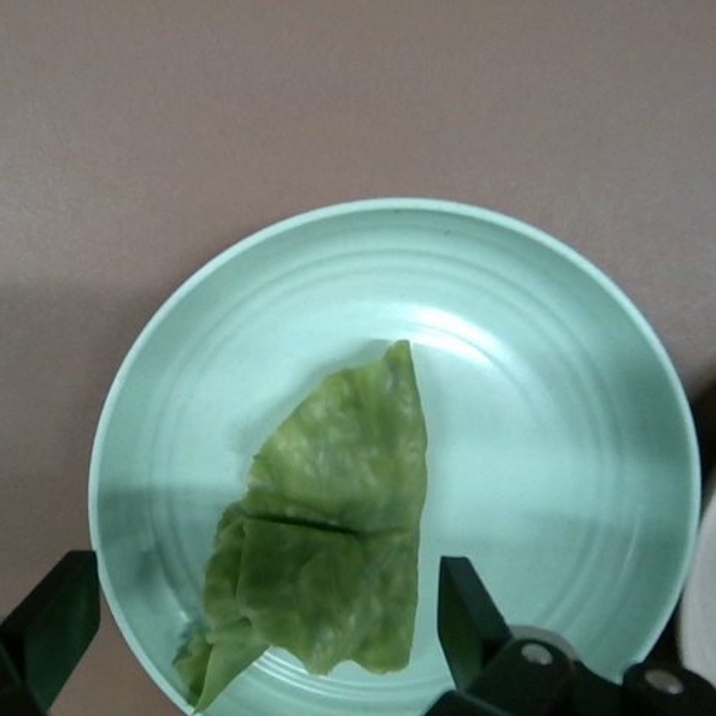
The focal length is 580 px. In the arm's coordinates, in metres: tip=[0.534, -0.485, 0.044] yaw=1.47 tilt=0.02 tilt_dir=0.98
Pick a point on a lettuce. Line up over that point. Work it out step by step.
Lettuce: pixel (331, 528)
Where the gripper would land: (273, 543)
Gap right in the picture: about 0.019 m
Gap up in the picture: about 0.003 m
Picture right, in the arm's axes = (cos(yaw), sin(yaw)) = (cos(1.47), sin(1.47)) = (0.101, 0.995)
Picture up, in the arm's axes = (-sin(yaw), cos(yaw)) = (-0.995, 0.101)
Move = gap right * picture right + gap up * picture up = 0.019 * (0.101, 0.995) + 0.003 * (-0.995, 0.101) = (-0.001, 0.019) m
Target = tip + move = (0.534, -0.485) + (-0.001, 0.019) = (0.533, -0.466) m
Distance to move = sqrt((-0.001)^2 + 0.019^2) = 0.019 m
Lined up to begin with (within 0.02 m)? 0.019 < 0.02, so yes
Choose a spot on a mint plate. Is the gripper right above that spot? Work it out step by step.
Mint plate: pixel (570, 449)
Where the gripper would land: (273, 543)
Gap right in the picture: about 0.105 m
Gap up in the picture: about 0.027 m
Picture right, in the arm's axes = (cos(yaw), sin(yaw)) = (cos(1.47), sin(1.47)) = (0.101, 0.995)
Picture up, in the arm's axes = (-sin(yaw), cos(yaw)) = (-0.995, 0.101)
Move = gap right * picture right + gap up * picture up = 0.105 * (0.101, 0.995) + 0.027 * (-0.995, 0.101) = (-0.016, 0.107) m
Target = tip + move = (0.534, -0.485) + (-0.016, 0.107) = (0.518, -0.378) m
Distance to move = sqrt((-0.016)^2 + 0.107^2) = 0.108 m
Lined up (within 0.02 m)? 0.108 >= 0.02, so no
